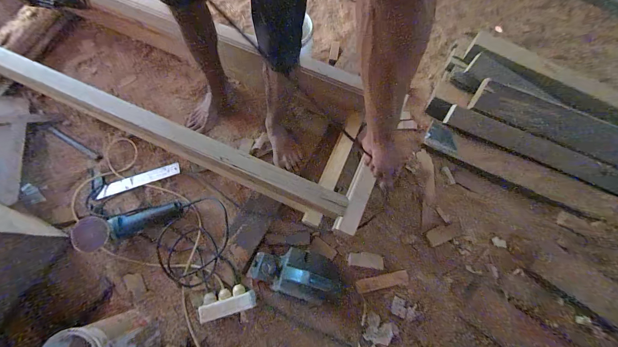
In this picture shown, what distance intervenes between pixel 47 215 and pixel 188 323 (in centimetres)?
59.9

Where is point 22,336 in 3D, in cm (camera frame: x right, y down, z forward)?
(-73.2, 41.7, 66.4)

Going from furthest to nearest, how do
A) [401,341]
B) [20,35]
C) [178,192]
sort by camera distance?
[20,35] → [178,192] → [401,341]

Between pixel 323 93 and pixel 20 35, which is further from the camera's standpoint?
pixel 20 35

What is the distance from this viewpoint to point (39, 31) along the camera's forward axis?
1.107 m

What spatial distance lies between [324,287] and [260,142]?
1.779 feet

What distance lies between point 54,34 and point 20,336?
45.05 inches

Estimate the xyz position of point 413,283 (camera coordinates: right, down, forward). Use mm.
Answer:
(338, 355, 840)

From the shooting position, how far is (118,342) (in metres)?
0.671

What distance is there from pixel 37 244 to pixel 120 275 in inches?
9.75

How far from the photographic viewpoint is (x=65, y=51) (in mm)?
1085

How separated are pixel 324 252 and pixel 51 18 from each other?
147.3 centimetres

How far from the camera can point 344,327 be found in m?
0.795

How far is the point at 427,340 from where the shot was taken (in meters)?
0.800

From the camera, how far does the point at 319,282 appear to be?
0.818 metres

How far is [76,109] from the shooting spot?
3.196 ft

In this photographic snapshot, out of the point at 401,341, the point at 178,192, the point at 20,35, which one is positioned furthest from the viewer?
the point at 20,35

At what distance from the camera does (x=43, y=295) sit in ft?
2.406

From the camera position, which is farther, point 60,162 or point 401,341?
point 60,162

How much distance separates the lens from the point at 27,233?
780 millimetres

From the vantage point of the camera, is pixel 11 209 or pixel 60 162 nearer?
pixel 11 209

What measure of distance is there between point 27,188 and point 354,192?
3.549 ft

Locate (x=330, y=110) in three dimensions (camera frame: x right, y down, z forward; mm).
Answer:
(72, -207, 856)
